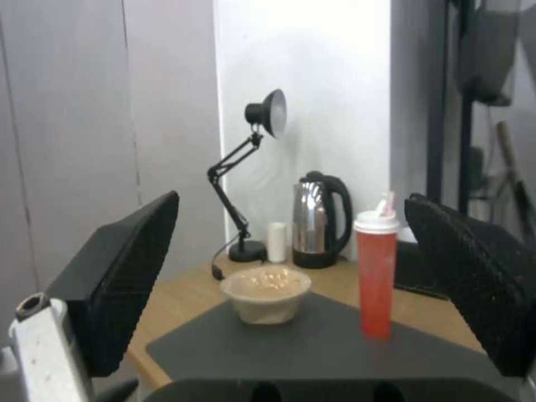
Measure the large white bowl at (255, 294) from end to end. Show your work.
Physical size ≈ 17.0 cm
Edge pixels: (227, 296), (306, 293)
Apparent size = √((306 - 227)² + (296 - 293)²) = 79 px
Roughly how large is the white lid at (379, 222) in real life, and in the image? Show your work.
Physical size ≈ 8.2 cm
Edge pixels: (354, 222), (398, 222)
Apparent size = 398 - 354 = 44 px
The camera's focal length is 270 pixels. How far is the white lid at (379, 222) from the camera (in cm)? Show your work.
Distance = focal length × physical size / apparent size = 270 × 8.2 / 44 = 50.3 cm
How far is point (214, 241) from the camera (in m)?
1.435
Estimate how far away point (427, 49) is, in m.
0.906
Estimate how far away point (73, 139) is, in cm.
106.0
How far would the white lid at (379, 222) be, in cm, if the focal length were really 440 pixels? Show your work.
Distance = focal length × physical size / apparent size = 440 × 8.2 / 44 = 82.0 cm
